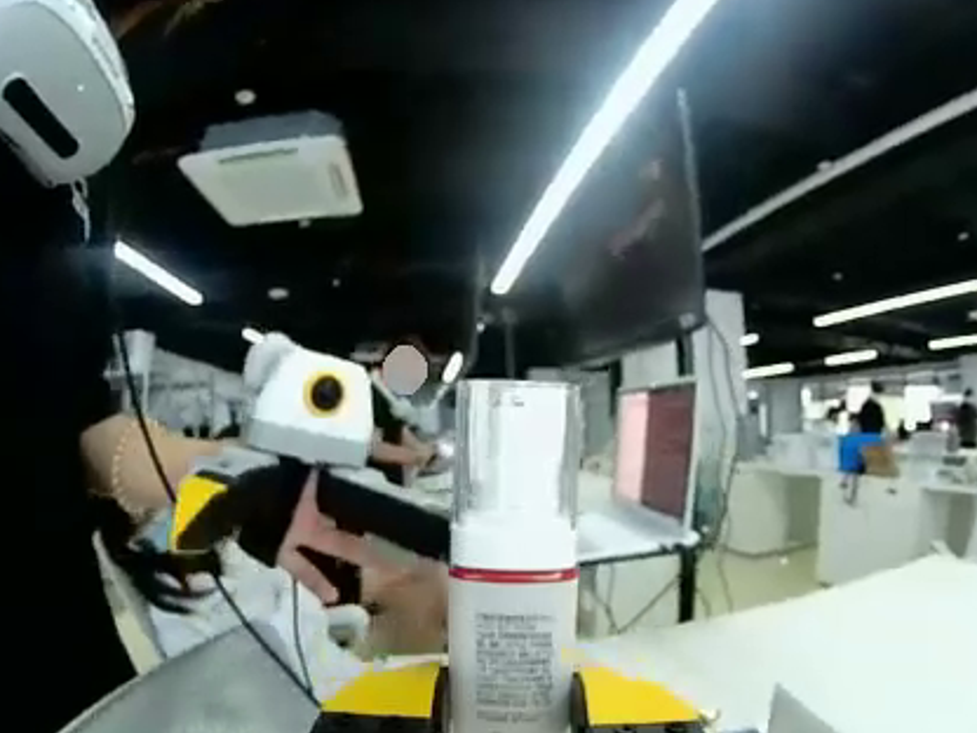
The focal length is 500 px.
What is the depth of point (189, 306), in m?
4.862
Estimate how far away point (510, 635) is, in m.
0.101
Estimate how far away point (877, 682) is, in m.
0.414
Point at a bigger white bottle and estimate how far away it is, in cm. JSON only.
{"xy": [515, 576], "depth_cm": 10.2}
